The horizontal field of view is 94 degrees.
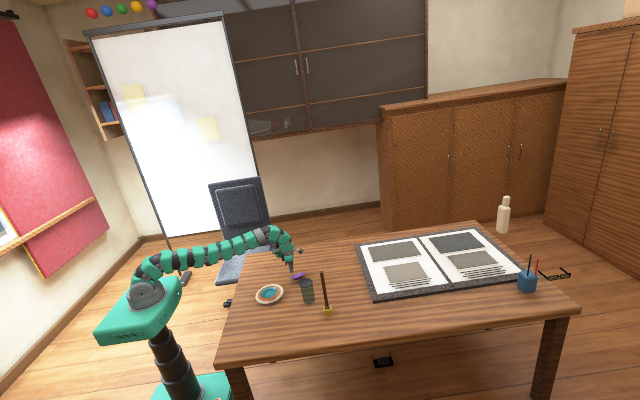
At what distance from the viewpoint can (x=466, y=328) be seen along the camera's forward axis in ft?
4.697

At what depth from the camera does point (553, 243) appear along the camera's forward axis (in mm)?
3088

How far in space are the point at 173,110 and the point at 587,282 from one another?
3.928 meters

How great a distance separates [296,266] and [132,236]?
336.4 cm

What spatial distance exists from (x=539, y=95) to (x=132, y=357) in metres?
4.542

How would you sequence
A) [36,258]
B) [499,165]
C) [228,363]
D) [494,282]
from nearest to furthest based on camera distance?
[228,363], [494,282], [36,258], [499,165]

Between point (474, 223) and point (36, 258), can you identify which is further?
point (36, 258)

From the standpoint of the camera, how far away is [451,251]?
6.283 ft

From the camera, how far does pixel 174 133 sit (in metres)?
2.799

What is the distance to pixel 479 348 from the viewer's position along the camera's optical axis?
2.115 meters

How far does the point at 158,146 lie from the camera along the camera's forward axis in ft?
9.302

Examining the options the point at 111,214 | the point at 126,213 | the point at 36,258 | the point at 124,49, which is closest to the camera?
the point at 124,49

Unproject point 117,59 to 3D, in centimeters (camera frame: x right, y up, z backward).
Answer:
(-172.7, 119.8, -253.8)

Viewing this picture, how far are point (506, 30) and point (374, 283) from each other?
12.512ft

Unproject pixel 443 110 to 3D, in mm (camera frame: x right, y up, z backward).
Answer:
(1273, 922, -3067)

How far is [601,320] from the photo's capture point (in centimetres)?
218.7

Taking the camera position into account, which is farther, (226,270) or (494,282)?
(226,270)

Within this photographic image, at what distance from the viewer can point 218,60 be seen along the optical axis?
2589 mm

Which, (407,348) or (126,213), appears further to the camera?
(126,213)

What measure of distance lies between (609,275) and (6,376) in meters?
5.049

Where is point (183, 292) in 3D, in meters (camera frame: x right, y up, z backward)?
(-1.460, -0.989, -3.184)

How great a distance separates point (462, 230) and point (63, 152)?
393.8cm

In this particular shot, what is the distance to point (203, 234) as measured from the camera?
14.459ft
